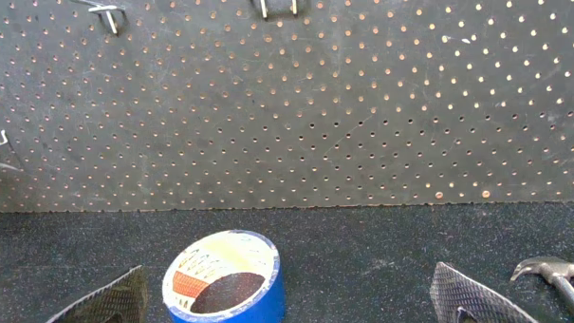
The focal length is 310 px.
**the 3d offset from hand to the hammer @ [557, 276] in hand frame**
Right by 21.1 cm / down by 11.5 cm / forward by 10.9 cm.

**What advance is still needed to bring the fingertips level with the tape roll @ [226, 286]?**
12.9 cm.

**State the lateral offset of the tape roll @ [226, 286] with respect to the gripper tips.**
Left by 6.1 cm.

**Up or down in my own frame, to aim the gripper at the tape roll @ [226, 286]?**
Down.

